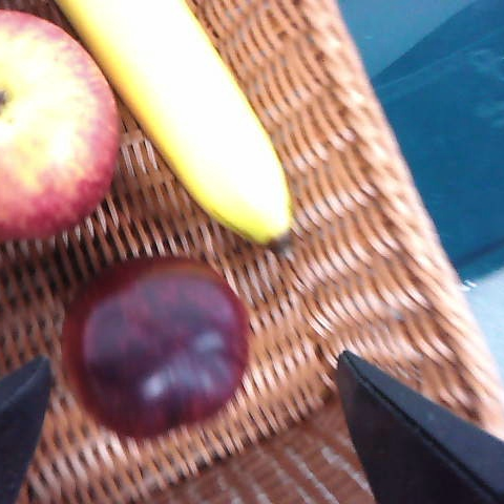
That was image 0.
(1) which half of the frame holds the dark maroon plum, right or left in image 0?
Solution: left
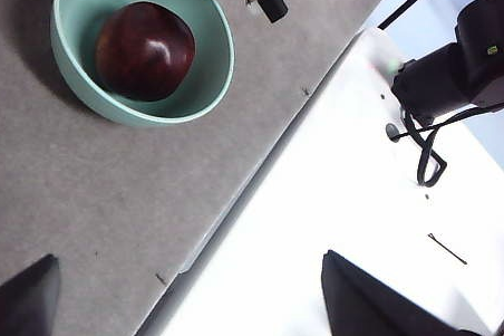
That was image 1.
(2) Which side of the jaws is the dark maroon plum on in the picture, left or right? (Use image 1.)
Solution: left
